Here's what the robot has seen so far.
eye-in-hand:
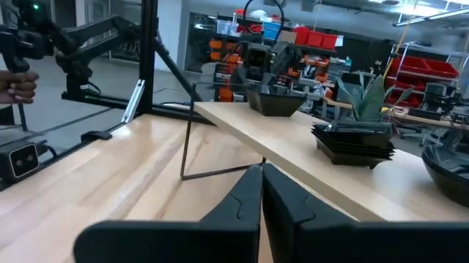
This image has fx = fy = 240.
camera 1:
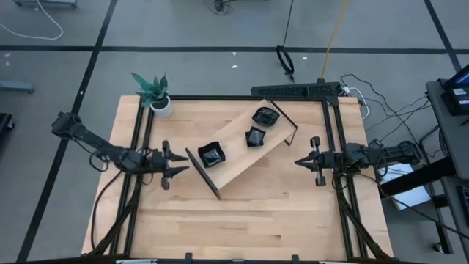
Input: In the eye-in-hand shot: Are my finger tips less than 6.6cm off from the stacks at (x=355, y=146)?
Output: no
